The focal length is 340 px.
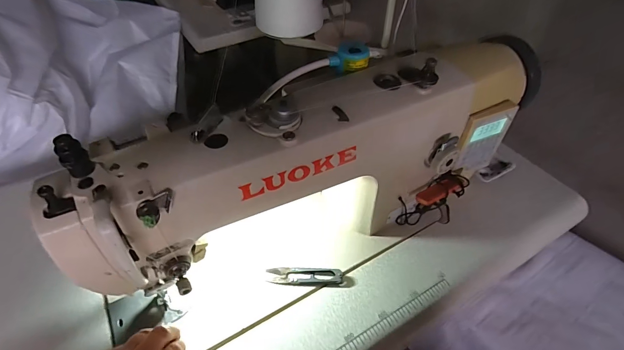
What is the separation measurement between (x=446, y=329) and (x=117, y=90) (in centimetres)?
99.9

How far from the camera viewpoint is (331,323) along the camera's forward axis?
0.416m

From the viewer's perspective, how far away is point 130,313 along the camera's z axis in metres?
0.420

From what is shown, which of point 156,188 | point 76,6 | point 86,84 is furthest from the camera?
point 76,6

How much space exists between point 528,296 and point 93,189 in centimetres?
72.7

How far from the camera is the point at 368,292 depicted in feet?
1.449

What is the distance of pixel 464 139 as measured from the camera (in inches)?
17.40

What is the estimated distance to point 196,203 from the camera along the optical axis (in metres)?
0.293

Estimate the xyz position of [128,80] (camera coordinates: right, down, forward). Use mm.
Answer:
(-522, -269, 968)

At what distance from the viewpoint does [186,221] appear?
30.1cm

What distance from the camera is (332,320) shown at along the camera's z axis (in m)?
0.418

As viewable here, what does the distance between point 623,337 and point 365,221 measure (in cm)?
55.1

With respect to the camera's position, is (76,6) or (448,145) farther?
(76,6)

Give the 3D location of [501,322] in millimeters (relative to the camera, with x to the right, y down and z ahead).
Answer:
(348, 271, 625)

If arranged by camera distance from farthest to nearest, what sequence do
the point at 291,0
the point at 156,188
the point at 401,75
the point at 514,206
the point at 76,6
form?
the point at 76,6 → the point at 291,0 → the point at 514,206 → the point at 401,75 → the point at 156,188

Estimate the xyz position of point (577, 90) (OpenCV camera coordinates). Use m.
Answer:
(0.619, -0.198, 0.793)

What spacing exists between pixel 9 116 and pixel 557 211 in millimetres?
1055

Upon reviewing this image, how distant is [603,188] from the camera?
0.910 meters

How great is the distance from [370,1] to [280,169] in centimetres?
94.9

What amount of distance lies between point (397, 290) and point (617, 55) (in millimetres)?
718

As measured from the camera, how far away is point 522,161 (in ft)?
1.993

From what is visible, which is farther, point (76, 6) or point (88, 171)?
point (76, 6)

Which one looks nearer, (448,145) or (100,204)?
(100,204)
